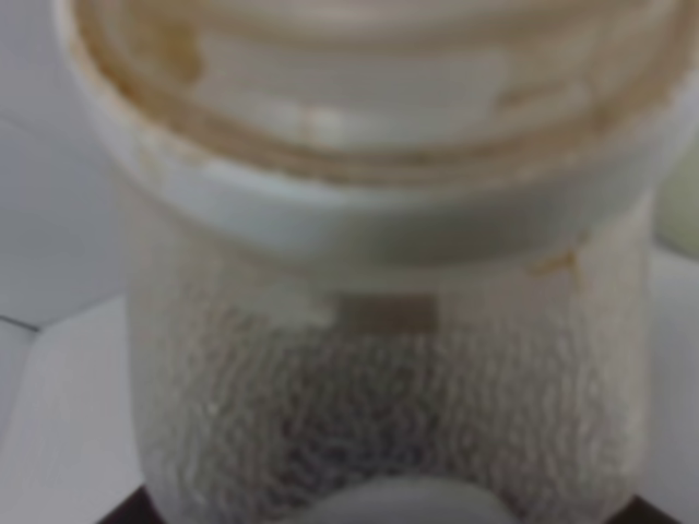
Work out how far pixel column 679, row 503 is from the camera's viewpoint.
9.5 inches
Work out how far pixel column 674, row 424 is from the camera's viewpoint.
10.0 inches
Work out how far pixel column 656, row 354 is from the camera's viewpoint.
10.7 inches
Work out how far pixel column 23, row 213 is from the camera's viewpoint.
19.6 inches
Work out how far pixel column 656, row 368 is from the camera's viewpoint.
10.6 inches
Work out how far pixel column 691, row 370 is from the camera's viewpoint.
10.2 inches
